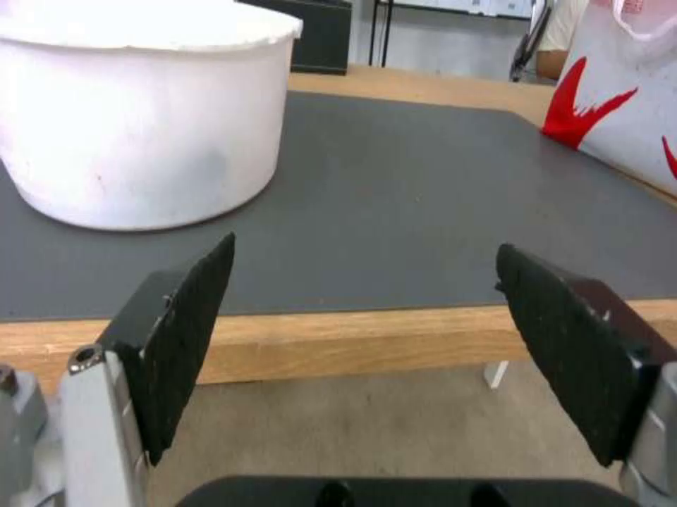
From the lens, the spot at (231,218) is about 248 mm away.
Measured from the camera, the farther of the spot at (288,365) and the spot at (247,203) is the spot at (247,203).
The spot at (235,164) appears at a camera distance of 234 mm.
